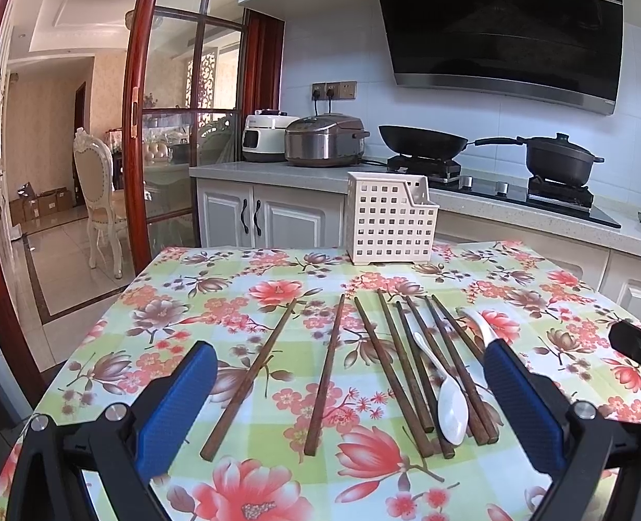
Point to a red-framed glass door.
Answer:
(154, 130)

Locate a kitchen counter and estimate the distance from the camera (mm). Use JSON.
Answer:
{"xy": [504, 214], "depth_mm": 637}

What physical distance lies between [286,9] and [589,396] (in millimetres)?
1827

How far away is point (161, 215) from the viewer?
139.2 cm

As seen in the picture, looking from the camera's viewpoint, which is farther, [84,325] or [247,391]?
[84,325]

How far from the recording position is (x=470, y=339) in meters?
0.33

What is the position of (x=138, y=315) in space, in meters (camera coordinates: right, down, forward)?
(-0.238, 0.072, 0.364)

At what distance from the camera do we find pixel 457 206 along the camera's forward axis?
69.9 cm

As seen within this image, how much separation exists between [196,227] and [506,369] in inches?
63.25

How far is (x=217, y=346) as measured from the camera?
0.32 meters

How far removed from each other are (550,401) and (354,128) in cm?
127.0

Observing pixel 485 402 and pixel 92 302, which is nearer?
pixel 485 402

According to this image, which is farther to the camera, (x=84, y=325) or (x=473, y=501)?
(x=84, y=325)

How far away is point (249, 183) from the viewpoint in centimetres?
111.7

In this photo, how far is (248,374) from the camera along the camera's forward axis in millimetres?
281

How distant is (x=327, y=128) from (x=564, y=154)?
811mm

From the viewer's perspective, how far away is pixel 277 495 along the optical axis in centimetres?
16.9

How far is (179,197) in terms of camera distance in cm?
145.4

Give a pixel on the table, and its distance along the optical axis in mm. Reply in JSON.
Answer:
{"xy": [186, 286], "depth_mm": 446}

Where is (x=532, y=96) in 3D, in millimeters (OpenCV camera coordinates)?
(761, -605, 868)

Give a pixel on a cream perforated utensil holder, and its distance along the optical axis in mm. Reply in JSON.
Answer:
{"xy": [390, 220], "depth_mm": 509}
